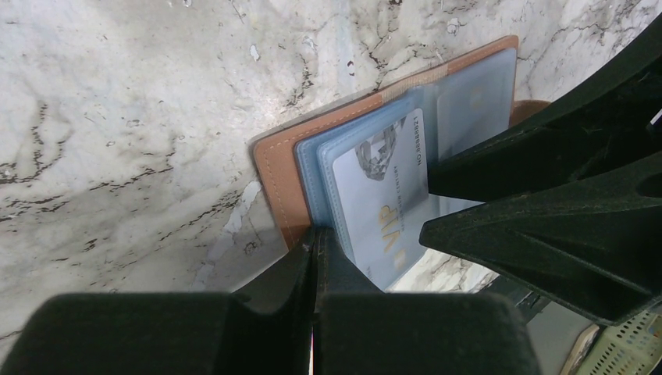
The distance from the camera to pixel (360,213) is 6 inches.
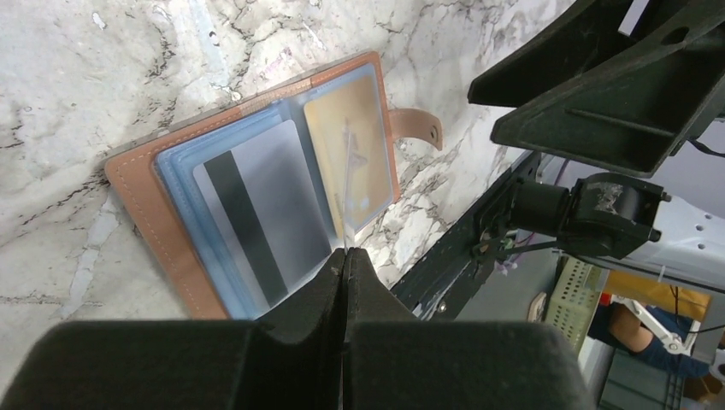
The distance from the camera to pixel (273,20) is 7 inches.
